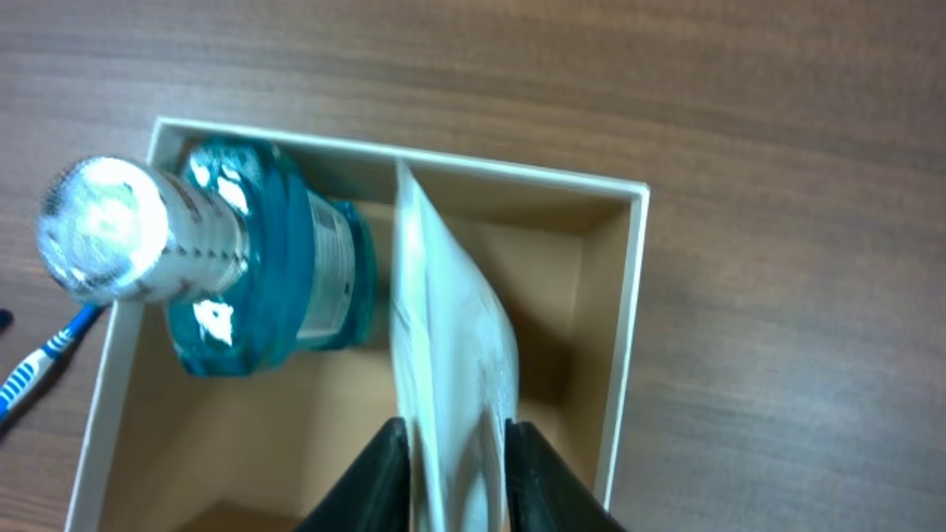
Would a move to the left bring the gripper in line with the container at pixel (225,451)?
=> Yep.
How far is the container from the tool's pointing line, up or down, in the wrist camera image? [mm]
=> down by 135
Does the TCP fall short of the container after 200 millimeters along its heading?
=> Nope.
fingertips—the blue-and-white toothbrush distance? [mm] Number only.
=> 298
